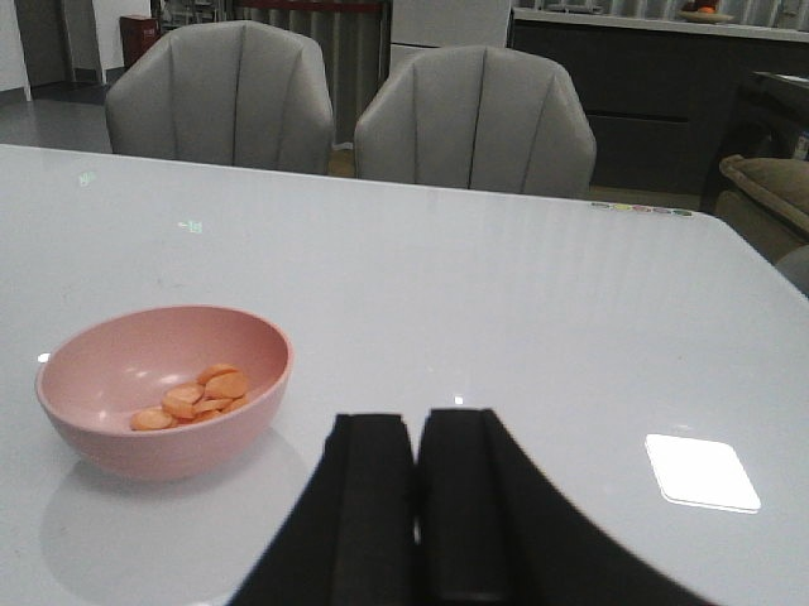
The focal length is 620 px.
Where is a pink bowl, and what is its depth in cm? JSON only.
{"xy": [89, 436], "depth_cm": 29.9}
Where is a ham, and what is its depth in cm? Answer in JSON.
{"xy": [194, 398], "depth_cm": 38.7}
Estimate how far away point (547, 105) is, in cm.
123.0
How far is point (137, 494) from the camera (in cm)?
34.3
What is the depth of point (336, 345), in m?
0.50
